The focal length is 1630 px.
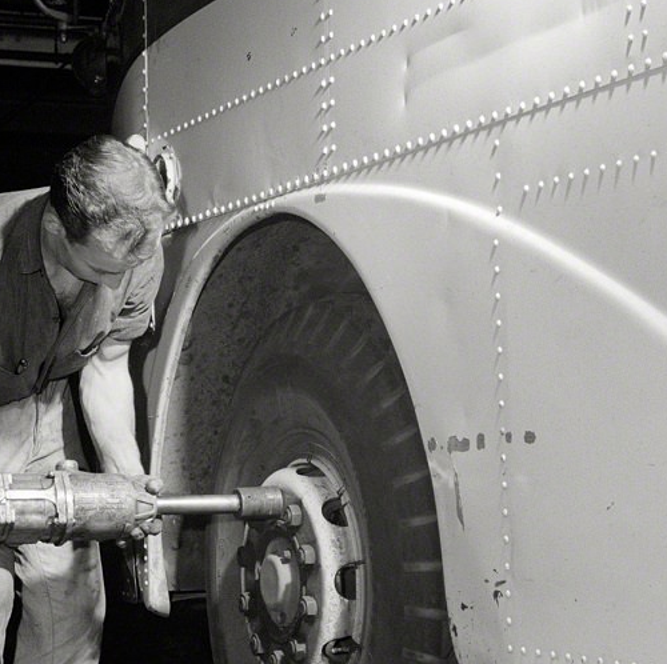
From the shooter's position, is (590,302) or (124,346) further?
(124,346)

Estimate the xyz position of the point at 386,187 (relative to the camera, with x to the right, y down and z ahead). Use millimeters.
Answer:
(98, -269, 3036)

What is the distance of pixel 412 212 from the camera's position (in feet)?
9.66

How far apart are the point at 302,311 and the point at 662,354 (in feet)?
4.36

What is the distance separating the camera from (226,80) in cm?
372

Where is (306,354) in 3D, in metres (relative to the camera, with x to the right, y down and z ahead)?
(-0.06, 0.05, 3.47)

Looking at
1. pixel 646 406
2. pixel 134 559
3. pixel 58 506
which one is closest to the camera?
pixel 646 406

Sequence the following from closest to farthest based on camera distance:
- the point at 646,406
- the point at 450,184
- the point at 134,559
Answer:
1. the point at 646,406
2. the point at 450,184
3. the point at 134,559

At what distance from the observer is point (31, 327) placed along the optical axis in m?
3.76

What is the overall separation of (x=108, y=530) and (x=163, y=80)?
1210 mm

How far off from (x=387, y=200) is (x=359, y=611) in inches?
33.4

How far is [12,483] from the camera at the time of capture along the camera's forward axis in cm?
342

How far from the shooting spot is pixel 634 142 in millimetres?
2438

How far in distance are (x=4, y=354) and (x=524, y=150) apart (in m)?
1.57

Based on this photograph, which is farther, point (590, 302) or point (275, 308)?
point (275, 308)

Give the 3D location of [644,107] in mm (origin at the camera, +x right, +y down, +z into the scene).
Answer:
(461, -333, 2417)

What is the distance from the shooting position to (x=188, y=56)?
3913mm

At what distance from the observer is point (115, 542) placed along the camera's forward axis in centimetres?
384

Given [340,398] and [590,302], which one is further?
[340,398]

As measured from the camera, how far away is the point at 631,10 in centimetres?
244

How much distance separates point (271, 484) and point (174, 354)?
1.69 ft

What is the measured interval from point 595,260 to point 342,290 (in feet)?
3.67

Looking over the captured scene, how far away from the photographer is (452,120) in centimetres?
287
